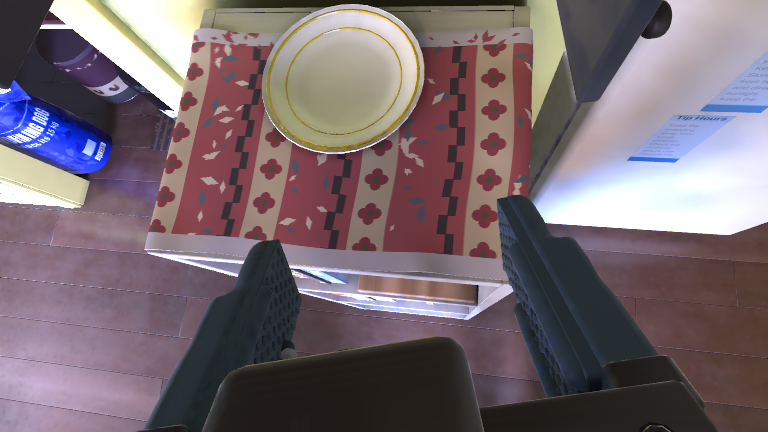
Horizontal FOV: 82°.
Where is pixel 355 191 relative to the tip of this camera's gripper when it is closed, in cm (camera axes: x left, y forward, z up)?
(3.0, 25.4, 3.5)

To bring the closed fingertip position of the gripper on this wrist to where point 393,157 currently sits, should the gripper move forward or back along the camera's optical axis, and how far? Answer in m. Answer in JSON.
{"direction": "forward", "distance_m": 0.257}

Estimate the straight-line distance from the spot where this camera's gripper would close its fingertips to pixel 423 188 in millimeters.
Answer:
250

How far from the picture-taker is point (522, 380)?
1372 millimetres

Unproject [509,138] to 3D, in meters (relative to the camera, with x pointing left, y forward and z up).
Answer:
(-0.112, 0.398, 0.069)

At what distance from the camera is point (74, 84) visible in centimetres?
191.1

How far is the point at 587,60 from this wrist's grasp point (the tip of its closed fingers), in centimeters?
9.7

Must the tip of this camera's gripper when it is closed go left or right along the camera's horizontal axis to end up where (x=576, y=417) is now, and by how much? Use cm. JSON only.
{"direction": "right", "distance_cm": 2.5}

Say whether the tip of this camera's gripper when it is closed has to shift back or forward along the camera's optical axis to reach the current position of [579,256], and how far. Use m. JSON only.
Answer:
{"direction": "back", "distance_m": 0.047}

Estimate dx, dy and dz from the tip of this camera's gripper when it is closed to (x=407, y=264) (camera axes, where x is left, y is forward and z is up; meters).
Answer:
(-0.017, 0.229, -0.029)

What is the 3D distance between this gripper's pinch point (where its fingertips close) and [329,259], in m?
0.247

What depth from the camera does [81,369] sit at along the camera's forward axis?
1.584m

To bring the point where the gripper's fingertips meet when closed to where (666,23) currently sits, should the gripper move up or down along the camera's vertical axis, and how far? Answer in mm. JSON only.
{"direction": "up", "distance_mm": 76}

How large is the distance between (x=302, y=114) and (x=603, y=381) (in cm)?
39.2

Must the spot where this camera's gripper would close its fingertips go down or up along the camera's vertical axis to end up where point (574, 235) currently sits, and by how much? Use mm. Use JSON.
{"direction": "down", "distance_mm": 51}

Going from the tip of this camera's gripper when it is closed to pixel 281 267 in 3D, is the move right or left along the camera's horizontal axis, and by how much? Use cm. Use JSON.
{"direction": "left", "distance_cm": 3.8}

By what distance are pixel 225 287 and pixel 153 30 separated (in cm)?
116.0

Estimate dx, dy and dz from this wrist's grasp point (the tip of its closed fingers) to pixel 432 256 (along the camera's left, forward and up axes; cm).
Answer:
(-3.9, 22.7, -2.2)

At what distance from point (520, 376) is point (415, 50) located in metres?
1.222

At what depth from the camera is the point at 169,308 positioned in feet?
5.233
